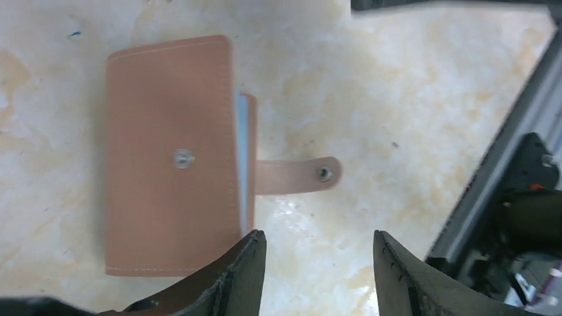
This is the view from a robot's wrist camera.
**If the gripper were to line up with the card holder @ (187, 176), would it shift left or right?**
left

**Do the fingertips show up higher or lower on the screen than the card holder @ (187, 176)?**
lower

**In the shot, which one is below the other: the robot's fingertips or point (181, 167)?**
the robot's fingertips

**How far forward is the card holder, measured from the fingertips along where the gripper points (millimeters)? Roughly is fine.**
22 mm

